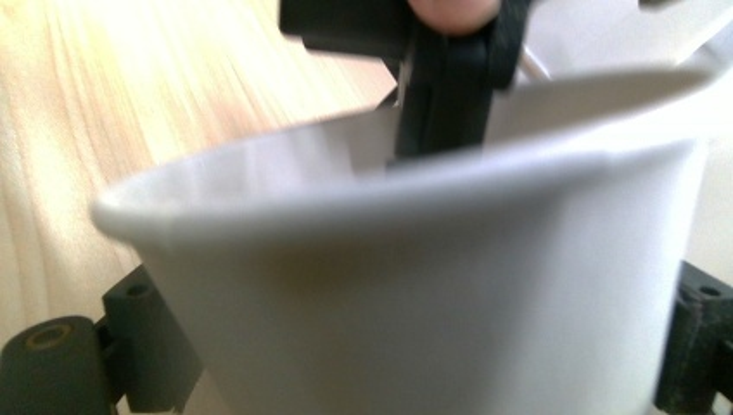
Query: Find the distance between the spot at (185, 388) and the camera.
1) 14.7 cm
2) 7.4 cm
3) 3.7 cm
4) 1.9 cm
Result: 2
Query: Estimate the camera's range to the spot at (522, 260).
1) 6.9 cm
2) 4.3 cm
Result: 2
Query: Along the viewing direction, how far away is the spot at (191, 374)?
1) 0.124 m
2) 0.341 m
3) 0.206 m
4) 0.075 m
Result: 4
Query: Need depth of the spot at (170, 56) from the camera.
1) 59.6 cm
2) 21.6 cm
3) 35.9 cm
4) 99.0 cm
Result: 2
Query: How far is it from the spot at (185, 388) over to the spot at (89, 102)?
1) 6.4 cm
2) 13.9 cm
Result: 2
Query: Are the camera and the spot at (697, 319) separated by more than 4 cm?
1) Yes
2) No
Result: 1
